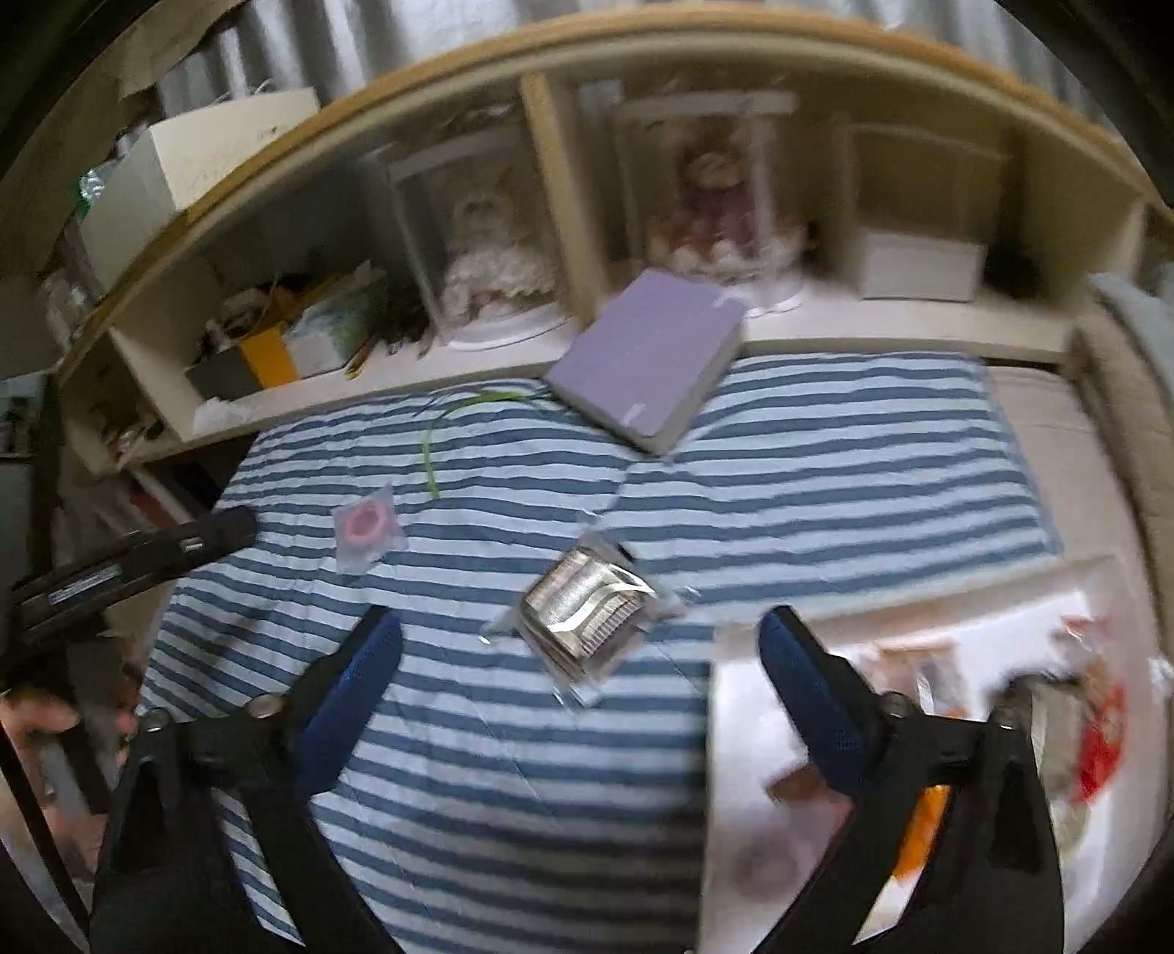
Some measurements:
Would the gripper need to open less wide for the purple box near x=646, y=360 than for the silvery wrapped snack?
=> No.
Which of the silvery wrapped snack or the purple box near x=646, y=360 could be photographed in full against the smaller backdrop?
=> The silvery wrapped snack.
